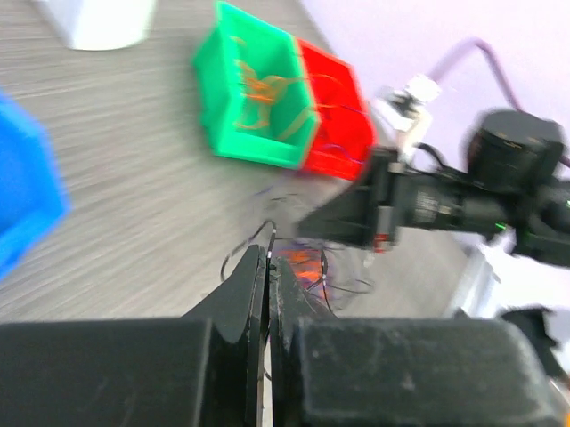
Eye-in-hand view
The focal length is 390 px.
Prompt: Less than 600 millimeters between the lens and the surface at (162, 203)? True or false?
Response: true

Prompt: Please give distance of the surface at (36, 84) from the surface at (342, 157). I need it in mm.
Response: 396 millimeters

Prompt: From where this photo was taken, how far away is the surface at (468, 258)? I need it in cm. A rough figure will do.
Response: 76 centimeters

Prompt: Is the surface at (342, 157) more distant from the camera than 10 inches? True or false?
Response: true

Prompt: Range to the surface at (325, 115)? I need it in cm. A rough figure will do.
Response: 61 centimeters

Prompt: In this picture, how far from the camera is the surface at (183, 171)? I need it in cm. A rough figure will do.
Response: 41 centimeters

